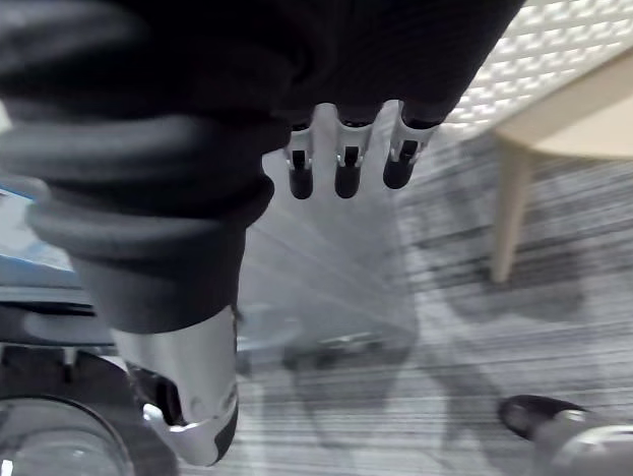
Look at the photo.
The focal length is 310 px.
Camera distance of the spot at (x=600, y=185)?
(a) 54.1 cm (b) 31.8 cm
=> (a) 54.1 cm
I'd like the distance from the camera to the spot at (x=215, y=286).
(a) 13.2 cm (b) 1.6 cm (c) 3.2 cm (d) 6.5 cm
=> (d) 6.5 cm
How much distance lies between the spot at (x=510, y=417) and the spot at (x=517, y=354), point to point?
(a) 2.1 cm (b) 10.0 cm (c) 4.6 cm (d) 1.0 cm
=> (b) 10.0 cm
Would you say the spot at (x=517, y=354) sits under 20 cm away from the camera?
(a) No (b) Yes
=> (a) No
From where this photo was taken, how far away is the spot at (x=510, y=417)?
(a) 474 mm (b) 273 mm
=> (a) 474 mm
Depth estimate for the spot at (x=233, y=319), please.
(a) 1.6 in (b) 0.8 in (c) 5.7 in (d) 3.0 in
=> (d) 3.0 in
